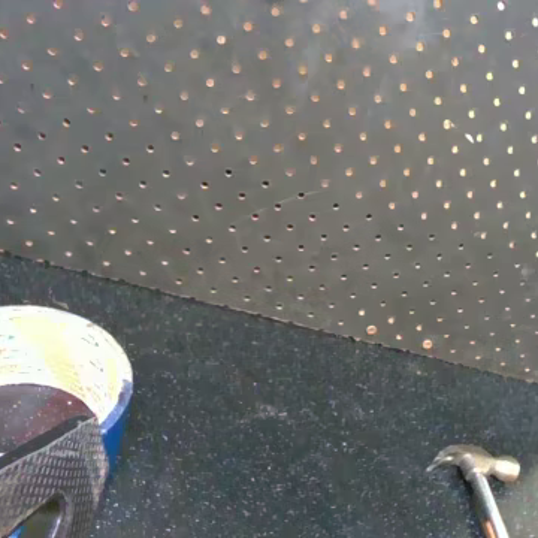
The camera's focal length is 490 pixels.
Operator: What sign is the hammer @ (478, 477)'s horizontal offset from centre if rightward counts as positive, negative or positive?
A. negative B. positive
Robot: B. positive
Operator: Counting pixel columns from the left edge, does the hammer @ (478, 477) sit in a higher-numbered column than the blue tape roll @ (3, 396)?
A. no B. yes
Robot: B. yes
